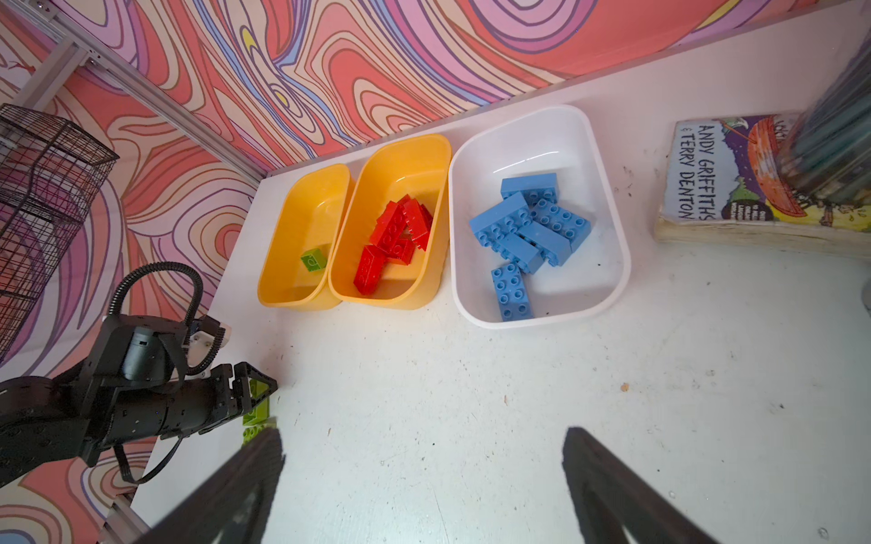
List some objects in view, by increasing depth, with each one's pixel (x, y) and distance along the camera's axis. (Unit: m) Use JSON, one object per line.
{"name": "blue toy brick", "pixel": [554, 247], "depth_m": 0.323}
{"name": "blue toy brick", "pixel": [514, 304], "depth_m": 0.332}
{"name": "blue toy brick", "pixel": [572, 227], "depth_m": 0.334}
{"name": "blue toy brick", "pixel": [490, 227], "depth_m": 0.340}
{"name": "blue toy brick", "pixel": [512, 248], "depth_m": 0.347}
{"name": "blue toy brick", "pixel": [533, 188], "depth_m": 0.363}
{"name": "white plastic bin", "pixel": [560, 139], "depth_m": 0.383}
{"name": "red toy brick", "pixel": [418, 219], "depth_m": 0.403}
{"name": "red toy brick", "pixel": [391, 223], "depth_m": 0.429}
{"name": "red toy brick", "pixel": [373, 261], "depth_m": 0.432}
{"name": "red toy brick", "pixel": [402, 251], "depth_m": 0.444}
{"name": "yellow plastic bin", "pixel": [417, 167], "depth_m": 0.504}
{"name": "yellow plastic bin", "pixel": [314, 210], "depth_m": 0.619}

